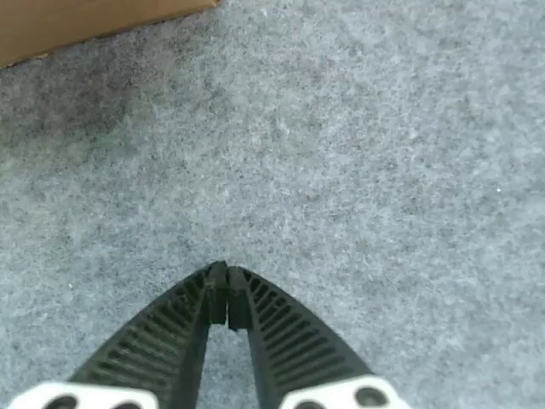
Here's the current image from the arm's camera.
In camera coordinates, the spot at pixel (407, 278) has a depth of 13 centimetres.
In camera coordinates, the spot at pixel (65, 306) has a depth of 16 centimetres.
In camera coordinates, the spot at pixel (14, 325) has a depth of 16 centimetres.
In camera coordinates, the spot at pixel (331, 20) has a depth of 15 centimetres.
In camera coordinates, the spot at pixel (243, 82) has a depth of 15 centimetres.
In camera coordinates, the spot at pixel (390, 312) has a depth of 13 centimetres.
